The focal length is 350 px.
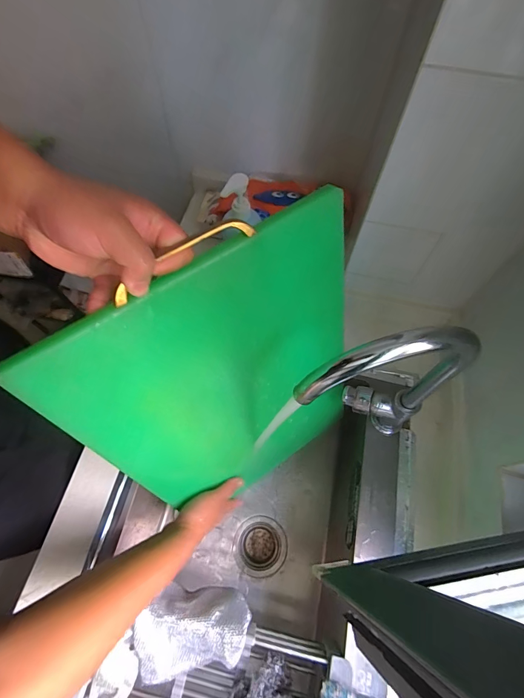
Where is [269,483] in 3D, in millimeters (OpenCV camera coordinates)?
(15, 289, 742)

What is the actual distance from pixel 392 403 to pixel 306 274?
0.879 feet

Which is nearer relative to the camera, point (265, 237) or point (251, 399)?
point (265, 237)

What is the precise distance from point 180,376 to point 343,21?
579mm

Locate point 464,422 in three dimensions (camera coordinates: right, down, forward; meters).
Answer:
(0.325, 0.118, 0.563)

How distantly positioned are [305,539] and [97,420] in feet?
3.070

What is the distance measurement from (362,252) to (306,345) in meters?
0.219

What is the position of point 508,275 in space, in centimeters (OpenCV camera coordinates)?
(38.1, -11.3, 54.5)

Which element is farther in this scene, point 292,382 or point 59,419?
point 292,382

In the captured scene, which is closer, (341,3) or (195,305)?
(195,305)

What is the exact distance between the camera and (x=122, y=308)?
0.290m

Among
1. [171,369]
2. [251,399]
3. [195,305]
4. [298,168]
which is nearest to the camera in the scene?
[195,305]

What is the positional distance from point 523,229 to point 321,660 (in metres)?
0.650

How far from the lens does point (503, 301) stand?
22.48 inches

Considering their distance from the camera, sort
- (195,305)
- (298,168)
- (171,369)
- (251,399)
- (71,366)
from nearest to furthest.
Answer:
(71,366) → (195,305) → (171,369) → (251,399) → (298,168)

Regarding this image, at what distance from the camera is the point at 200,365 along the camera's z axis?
38.5 centimetres

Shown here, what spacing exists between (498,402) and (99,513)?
25.27 inches

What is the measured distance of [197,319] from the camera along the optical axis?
1.130 feet

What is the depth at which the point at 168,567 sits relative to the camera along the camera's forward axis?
0.438 meters

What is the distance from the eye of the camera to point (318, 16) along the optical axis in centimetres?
52.5

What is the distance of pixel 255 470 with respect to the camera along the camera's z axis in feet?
2.026

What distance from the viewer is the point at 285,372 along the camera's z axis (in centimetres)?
46.6

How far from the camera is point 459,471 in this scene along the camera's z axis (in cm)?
55.0
